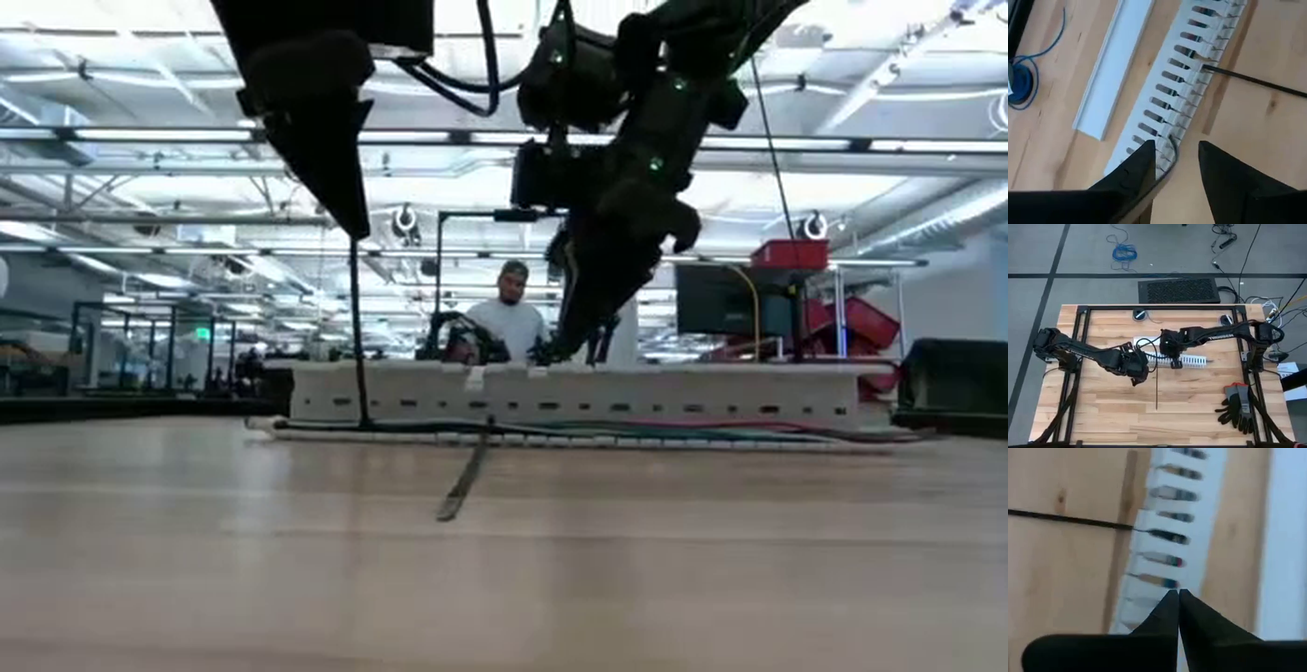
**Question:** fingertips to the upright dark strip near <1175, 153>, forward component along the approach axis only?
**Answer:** about 4.4 in

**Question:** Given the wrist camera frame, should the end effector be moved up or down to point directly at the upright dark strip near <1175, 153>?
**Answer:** down

